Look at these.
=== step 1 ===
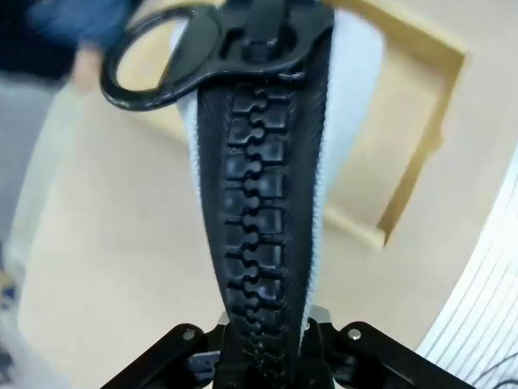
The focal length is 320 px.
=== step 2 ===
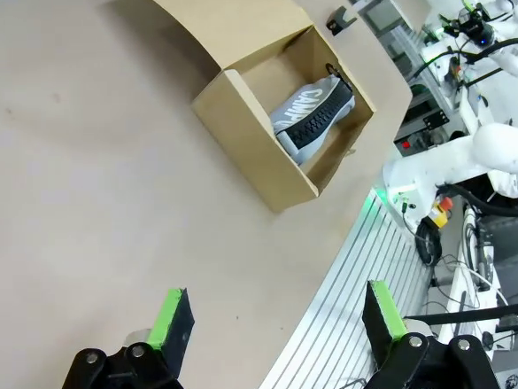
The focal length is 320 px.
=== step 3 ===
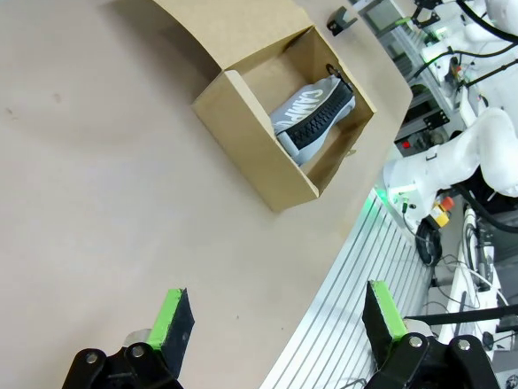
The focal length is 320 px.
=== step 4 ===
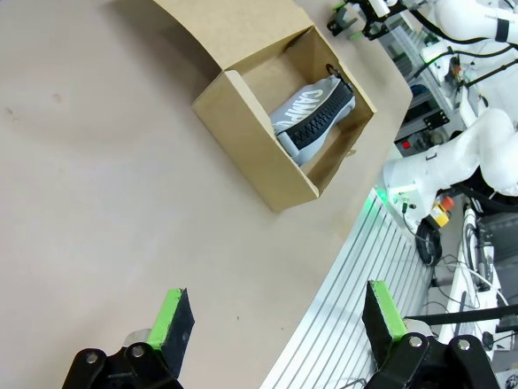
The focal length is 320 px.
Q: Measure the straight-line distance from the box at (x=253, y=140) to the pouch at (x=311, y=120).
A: roughly 0.073 m
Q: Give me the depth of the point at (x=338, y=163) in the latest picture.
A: Roughly 0.435 m from the viewpoint.
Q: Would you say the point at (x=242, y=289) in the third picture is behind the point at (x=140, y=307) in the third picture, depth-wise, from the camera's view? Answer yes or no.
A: yes
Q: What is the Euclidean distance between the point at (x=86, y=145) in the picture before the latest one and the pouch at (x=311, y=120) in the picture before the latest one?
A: Around 0.258 m.
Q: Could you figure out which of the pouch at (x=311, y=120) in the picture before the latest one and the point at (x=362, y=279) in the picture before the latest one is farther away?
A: That's the point at (x=362, y=279) in the picture before the latest one.
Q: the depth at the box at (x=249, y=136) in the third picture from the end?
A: 0.371 m from the camera.
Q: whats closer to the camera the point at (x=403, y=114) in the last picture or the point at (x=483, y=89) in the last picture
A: The point at (x=403, y=114) in the last picture.
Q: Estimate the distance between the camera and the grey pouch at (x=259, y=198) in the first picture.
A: It's about 0.073 m away.
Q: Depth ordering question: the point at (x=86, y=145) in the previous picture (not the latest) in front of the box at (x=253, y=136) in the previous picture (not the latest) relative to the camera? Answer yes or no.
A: yes
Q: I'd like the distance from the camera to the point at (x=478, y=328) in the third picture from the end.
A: Approximately 0.886 m.
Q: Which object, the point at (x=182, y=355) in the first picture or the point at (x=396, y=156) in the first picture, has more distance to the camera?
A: I think the point at (x=396, y=156) in the first picture.
